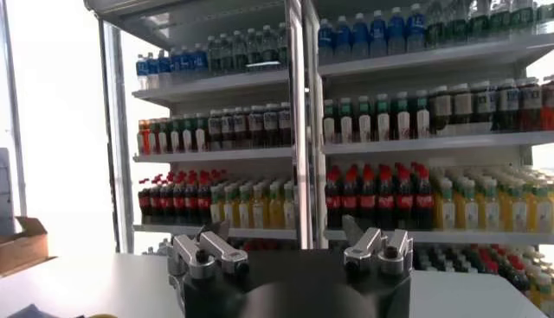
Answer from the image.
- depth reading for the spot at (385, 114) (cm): 115.8
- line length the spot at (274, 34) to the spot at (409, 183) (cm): 88.2
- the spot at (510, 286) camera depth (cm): 55.7
